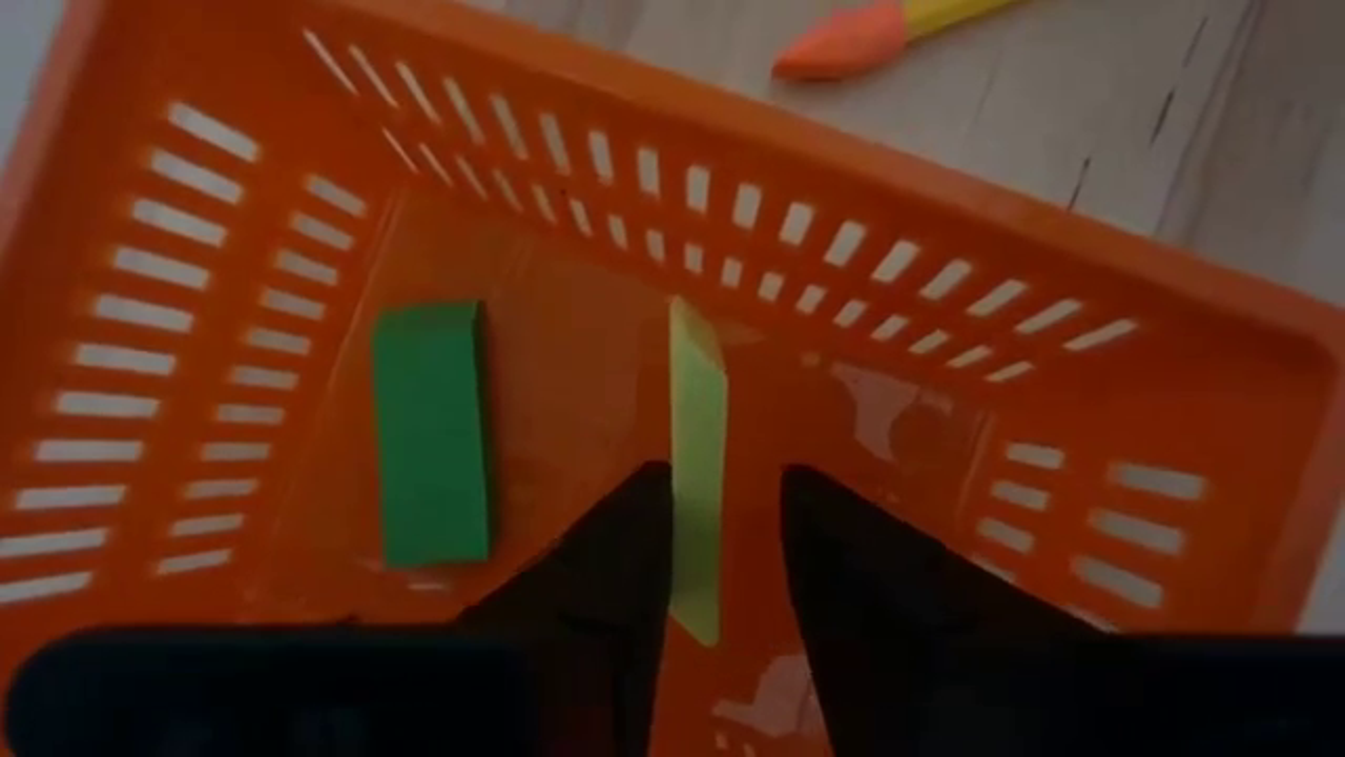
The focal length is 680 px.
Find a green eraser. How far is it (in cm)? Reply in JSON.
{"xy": [429, 430], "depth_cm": 12.4}
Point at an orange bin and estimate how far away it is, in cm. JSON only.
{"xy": [190, 232], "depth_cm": 10.0}
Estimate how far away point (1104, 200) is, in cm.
13.0
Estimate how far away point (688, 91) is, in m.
0.077
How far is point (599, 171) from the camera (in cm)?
9.8
